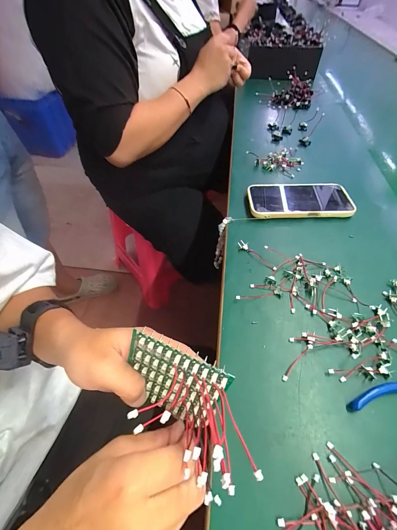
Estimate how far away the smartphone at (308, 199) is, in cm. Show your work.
Edge pixels: (247, 203), (353, 201)
Actual span across the line of sight ≈ 18.0 cm
Span in pixels = √((353 - 247)² + (203 - 201)²) = 106 px
Focal length ≈ 250 px
Depth = focal length × actual span / span in pixels = 250 × 18.0 / 106 = 42.5 cm
